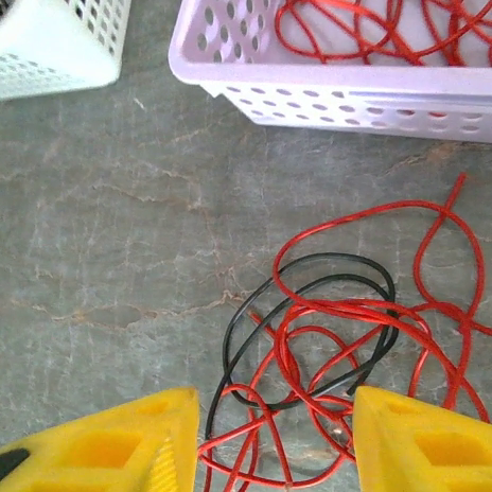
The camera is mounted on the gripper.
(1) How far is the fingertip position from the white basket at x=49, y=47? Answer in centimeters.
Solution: 27.0 centimetres
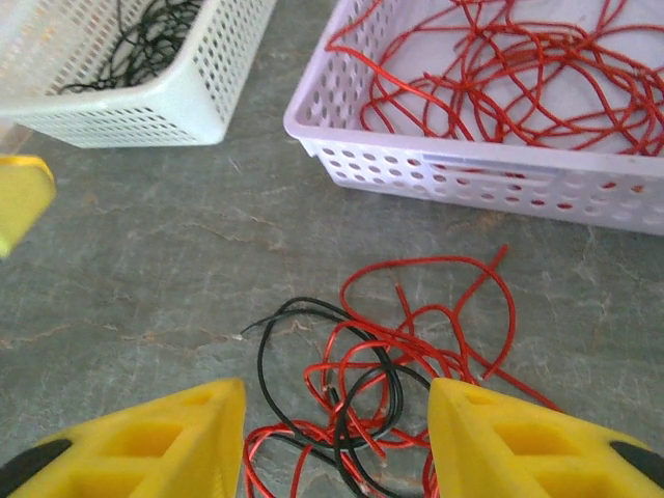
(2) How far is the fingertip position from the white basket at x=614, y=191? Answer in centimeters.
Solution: 19.5 centimetres
